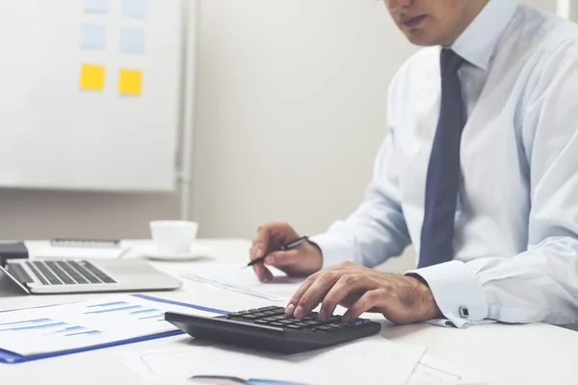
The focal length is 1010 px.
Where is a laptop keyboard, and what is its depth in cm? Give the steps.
Position in the image: (64, 272)
Endpoints: (10, 266), (116, 282)
Apparent size = sqrt((116 - 10)^2 + (282 - 266)^2) = 107 px
Physical size ≈ 13.4 cm
Distance = focal length * physical size / apparent size = 1010 * 13.4 / 107 = 126.5 cm
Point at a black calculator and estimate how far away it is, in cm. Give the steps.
Position in the image: (273, 329)
Endpoints: (165, 318), (379, 331)
Apparent size = sqrt((379 - 165)^2 + (331 - 318)^2) = 214 px
Physical size ≈ 19.9 cm
Distance = focal length * physical size / apparent size = 1010 * 19.9 / 214 = 93.9 cm
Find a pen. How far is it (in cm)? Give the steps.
Position in the image: (280, 249)
Endpoints: (245, 267), (308, 237)
Apparent size = sqrt((308 - 245)^2 + (267 - 237)^2) = 70 px
Physical size ≈ 9.7 cm
Distance = focal length * physical size / apparent size = 1010 * 9.7 / 70 = 140.0 cm
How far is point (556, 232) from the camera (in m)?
1.191
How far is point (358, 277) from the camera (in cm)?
103.0
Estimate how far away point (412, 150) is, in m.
1.481
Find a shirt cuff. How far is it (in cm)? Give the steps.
Position in the image: (456, 293)
Endpoints: (431, 266), (485, 322)
Apparent size = sqrt((485 - 431)^2 + (322 - 266)^2) = 78 px
Physical size ≈ 8.5 cm
Distance = focal length * physical size / apparent size = 1010 * 8.5 / 78 = 110.1 cm
